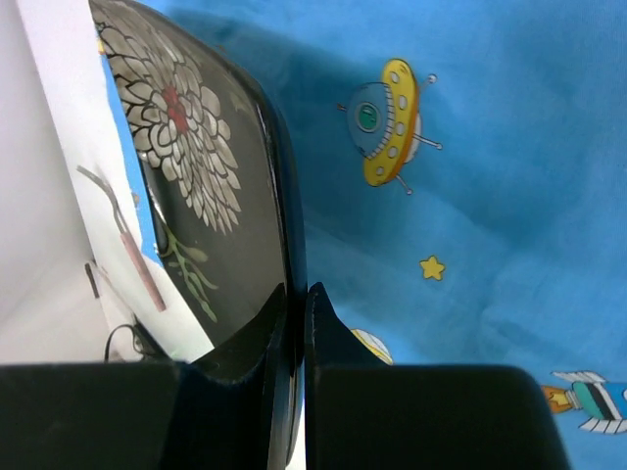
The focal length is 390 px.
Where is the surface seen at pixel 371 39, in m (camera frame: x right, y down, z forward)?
(0.023, -0.079, 0.154)

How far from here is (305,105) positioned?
193 mm

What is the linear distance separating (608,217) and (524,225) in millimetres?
25

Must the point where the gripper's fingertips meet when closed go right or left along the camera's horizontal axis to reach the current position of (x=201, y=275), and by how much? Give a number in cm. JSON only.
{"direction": "left", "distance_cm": 7.0}

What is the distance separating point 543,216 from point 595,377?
65 millimetres

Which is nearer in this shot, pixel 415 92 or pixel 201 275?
pixel 415 92

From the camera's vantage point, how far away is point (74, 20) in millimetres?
376

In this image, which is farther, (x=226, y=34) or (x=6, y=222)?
(x=6, y=222)

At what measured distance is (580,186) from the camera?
0.400ft

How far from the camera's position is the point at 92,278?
2.580 ft

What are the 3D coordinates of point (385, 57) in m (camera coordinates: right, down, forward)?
(0.028, -0.072, 0.153)

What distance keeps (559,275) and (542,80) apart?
0.067 m

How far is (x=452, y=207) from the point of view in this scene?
0.157 m

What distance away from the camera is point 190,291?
10.76 inches

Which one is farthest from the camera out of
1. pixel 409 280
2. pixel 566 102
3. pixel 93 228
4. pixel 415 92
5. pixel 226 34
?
pixel 93 228

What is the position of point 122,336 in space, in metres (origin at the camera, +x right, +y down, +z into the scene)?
(-0.397, 0.204, 0.794)

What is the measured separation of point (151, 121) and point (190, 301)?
126 millimetres

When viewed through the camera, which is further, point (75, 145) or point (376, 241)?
point (75, 145)

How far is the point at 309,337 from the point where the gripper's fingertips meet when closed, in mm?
59

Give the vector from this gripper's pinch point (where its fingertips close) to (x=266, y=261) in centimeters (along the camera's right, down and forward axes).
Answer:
(-1.6, -0.9, 1.9)

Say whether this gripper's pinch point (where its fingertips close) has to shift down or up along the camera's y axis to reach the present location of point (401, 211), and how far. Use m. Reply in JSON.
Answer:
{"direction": "up", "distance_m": 0.031}

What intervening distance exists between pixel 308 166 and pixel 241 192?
2.21 inches

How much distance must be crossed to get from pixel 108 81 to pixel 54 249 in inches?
18.48

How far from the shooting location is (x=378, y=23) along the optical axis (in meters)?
0.150

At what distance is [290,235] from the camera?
0.424 feet

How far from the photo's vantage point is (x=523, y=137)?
12.8 centimetres

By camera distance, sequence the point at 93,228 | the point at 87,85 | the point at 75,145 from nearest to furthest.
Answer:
the point at 87,85 < the point at 75,145 < the point at 93,228
